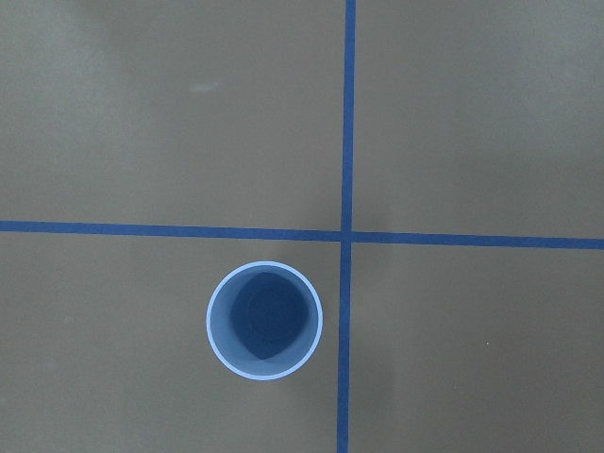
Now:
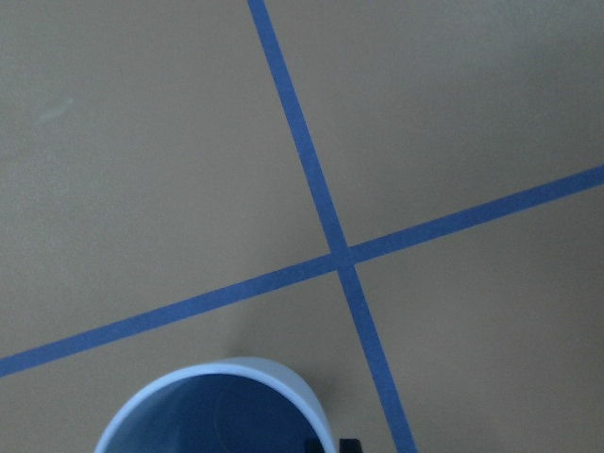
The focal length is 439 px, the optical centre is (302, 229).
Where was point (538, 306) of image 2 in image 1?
[443, 300]
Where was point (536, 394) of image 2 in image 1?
[424, 345]
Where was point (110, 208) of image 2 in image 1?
[221, 159]
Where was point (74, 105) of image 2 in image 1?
[218, 87]
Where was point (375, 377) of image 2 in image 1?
[341, 307]
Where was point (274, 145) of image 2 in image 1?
[330, 157]
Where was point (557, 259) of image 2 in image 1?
[463, 278]
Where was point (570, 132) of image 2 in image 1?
[499, 211]
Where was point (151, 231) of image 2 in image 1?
[241, 181]
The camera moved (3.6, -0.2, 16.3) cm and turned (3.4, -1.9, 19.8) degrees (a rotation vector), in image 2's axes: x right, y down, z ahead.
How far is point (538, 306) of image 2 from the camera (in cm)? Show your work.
Same point in image 1: (443, 300)
Lens distortion: small
With the camera's turn undone = (443, 300) rotated by (-3.4, 1.9, -19.8) degrees = (481, 272)
Parallax in x = 481 - 538 = -57 px
Pixels from centre = 481 - 302 = 179 px
Depth = (focal length * move right - pixels from centre * move ahead) / parallax = (439 * 3.6 - 179 * 16.3) / (-57) = (1580.4 - 2917.7) / (-57) = -1337.3 / (-57) = 23.5 cm
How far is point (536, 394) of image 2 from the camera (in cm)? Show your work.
Same point in image 1: (424, 345)
Lens distortion: small
With the camera's turn undone = (424, 345) rotated by (-3.4, 1.9, -19.8) degrees = (479, 322)
Parallax in y = 322 - 394 = -72 px
Pixels from centre = 322 - 229 = 93 px
Depth = (focal length * move down - pixels from centre * move ahead) / parallax = (439 * (-0.2) - 93 * 16.3) / (-72) = (-87.8 - 1515.9) / (-72) = -1603.7 / (-72) = 22.3 cm
